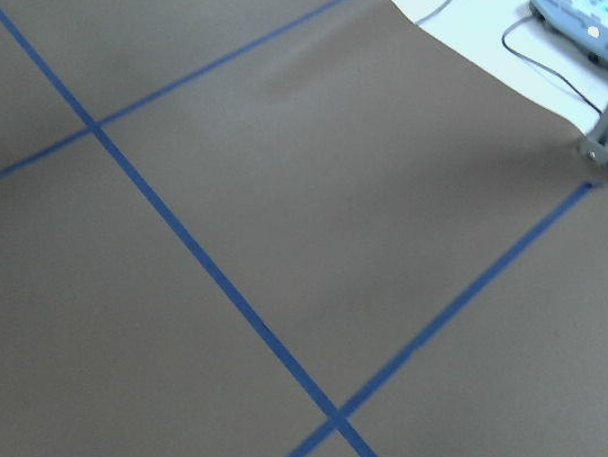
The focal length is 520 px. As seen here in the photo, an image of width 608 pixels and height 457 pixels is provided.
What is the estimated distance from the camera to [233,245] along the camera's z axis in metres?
0.50

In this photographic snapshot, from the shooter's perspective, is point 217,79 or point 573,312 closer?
point 573,312

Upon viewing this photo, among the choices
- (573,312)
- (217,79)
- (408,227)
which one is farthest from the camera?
(217,79)

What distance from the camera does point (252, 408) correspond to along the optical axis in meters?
0.41

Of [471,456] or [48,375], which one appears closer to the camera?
[471,456]

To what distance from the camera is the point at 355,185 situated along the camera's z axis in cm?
54.4

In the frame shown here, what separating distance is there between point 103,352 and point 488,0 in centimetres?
86.6

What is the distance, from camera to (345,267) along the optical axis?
48.6 centimetres

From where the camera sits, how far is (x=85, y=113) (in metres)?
0.62

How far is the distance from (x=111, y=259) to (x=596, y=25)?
823 mm

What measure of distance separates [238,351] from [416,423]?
0.15 meters

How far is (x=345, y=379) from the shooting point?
0.42 metres

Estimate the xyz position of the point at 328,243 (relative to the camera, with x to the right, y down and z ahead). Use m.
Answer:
(0.024, 0.015, 0.502)

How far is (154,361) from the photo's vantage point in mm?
437

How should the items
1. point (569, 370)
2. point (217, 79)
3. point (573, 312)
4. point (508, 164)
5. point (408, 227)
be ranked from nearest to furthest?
point (569, 370), point (573, 312), point (408, 227), point (508, 164), point (217, 79)

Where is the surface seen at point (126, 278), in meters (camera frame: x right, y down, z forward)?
(-0.163, 0.046, 0.485)

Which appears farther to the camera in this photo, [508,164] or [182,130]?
[182,130]

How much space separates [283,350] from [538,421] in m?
0.21

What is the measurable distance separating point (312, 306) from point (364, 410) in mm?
100

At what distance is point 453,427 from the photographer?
1.309 feet

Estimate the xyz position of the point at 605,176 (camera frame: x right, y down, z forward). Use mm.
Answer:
(319, -55, 536)

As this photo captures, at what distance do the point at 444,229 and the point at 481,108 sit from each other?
18.9 cm

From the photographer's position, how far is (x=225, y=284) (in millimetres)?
479
